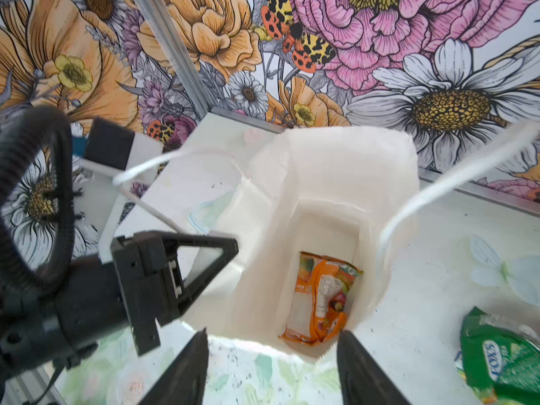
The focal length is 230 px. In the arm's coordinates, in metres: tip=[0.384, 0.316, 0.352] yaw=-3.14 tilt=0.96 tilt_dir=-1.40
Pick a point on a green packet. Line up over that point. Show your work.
Green packet: at (507, 365)
Going straight down, the gripper lands at: (313, 340)
Offset right in the picture ≈ 0.238 m
Offset up in the picture ≈ -0.025 m
Picture right, in the arm's axes = (cos(yaw), sin(yaw)) = (cos(-3.14), sin(-3.14)) = (-1.000, -0.002)
Picture up, in the arm's axes = (-sin(yaw), cos(yaw)) = (0.002, -1.000)
Move = offset right × picture right + offset up × picture up = 0.238 × (-1.000, -0.002) + (-0.025) × (0.002, -1.000) = (-0.238, 0.025) m
Goal = tip + move = (0.384, 0.316) + (-0.238, 0.025) = (0.146, 0.341) m
Distance to move = √((-0.238)² + 0.025²) = 0.239 m
Lined up before moving (within 0.02 m)? 0.239 ≥ 0.02, so no
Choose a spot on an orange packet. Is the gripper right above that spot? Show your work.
Orange packet: at (327, 276)
Going straight down, the gripper lands at: (313, 340)
Offset right in the picture ≈ 0.031 m
Offset up in the picture ≈ 0.086 m
Picture right, in the arm's axes = (cos(yaw), sin(yaw)) = (cos(-3.14), sin(-3.14)) = (-1.000, -0.002)
Picture up, in the arm's axes = (-sin(yaw), cos(yaw)) = (0.002, -1.000)
Move = offset right × picture right + offset up × picture up = 0.031 × (-1.000, -0.002) + 0.086 × (0.002, -1.000) = (-0.031, -0.086) m
Goal = tip + move = (0.384, 0.316) + (-0.031, -0.086) = (0.353, 0.230) m
Distance to move = √((-0.031)² + (-0.086)²) = 0.091 m
Lined up (within 0.02 m)? 0.091 ≥ 0.02, so no
